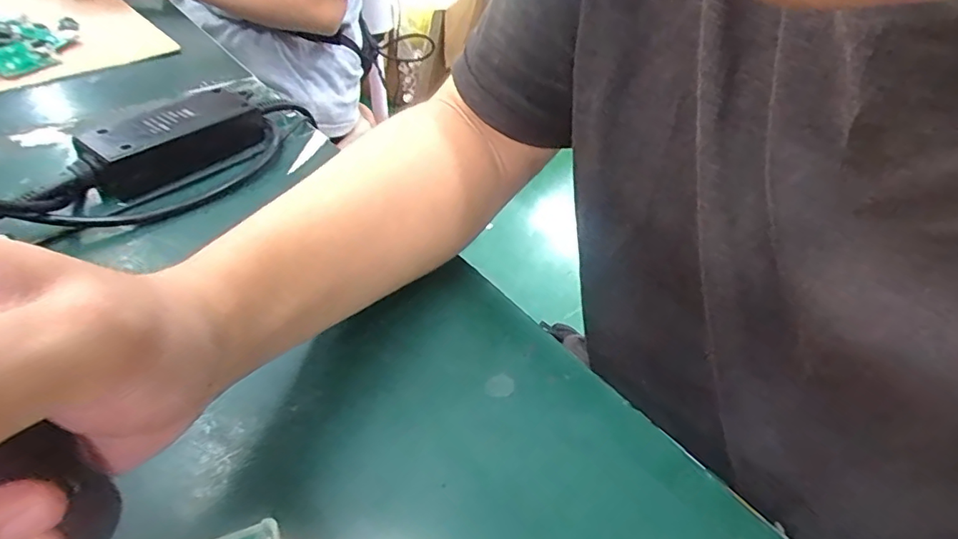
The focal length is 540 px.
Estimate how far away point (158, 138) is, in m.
0.375
